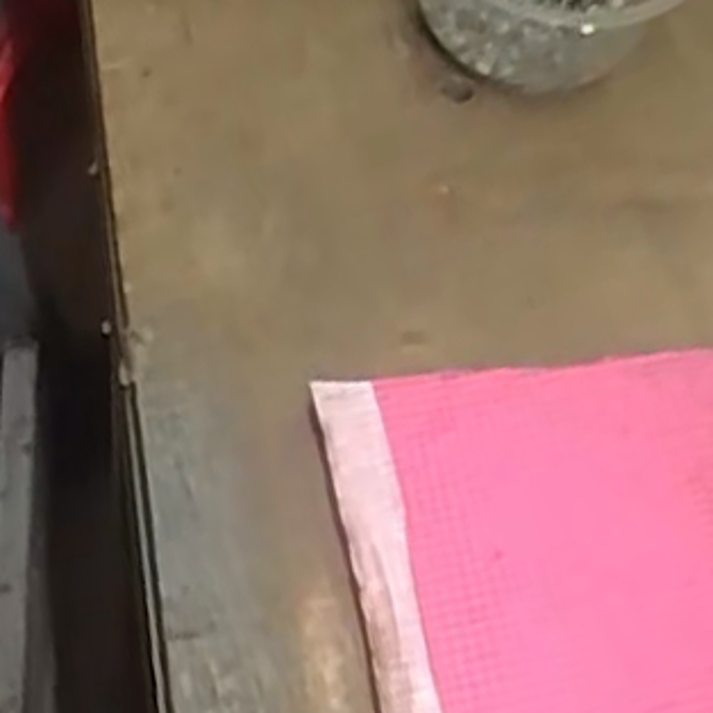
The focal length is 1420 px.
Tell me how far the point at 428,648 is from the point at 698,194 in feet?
0.722

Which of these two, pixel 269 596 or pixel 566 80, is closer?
pixel 269 596

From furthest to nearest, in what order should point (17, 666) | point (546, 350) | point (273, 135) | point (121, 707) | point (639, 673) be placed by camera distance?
1. point (121, 707)
2. point (17, 666)
3. point (273, 135)
4. point (546, 350)
5. point (639, 673)

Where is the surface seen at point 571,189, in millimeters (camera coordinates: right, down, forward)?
(81, -63, 533)

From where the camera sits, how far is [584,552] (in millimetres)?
442

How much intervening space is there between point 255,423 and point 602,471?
4.44 inches

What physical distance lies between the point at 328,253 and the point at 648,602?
164 millimetres

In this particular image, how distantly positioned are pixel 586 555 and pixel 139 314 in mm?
167

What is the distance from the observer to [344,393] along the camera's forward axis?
1.506ft

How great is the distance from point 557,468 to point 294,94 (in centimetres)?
18.4

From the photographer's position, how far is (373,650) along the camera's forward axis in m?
0.418

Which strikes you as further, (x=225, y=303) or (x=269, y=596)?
(x=225, y=303)

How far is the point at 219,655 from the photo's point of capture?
0.420 metres

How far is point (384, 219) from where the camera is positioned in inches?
20.14

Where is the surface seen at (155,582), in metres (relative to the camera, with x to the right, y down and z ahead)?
(-0.060, 0.067, 0.428)

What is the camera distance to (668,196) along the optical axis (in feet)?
1.763

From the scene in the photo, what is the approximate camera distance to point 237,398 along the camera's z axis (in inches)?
18.40

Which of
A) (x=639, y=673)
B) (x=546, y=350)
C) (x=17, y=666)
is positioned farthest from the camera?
(x=17, y=666)

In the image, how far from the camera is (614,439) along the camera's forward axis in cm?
46.6

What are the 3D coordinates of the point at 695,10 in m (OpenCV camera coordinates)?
(0.142, -0.145, 0.584)

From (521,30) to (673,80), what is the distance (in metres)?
0.068

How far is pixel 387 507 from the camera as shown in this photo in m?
0.442

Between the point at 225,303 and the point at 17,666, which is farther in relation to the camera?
the point at 17,666
